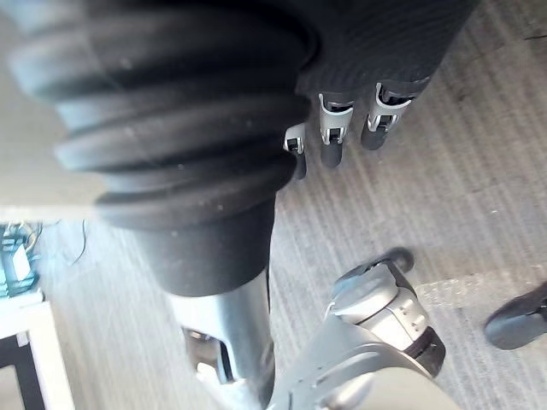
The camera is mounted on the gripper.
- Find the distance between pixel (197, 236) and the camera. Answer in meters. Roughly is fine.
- ~0.06 meters
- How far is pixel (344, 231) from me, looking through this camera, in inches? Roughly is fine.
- ~22 inches
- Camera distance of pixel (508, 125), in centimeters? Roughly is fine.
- ~45 centimeters
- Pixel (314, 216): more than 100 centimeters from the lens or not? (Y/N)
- N
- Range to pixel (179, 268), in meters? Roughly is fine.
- ~0.07 meters
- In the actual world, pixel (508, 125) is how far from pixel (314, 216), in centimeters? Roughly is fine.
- ~38 centimeters
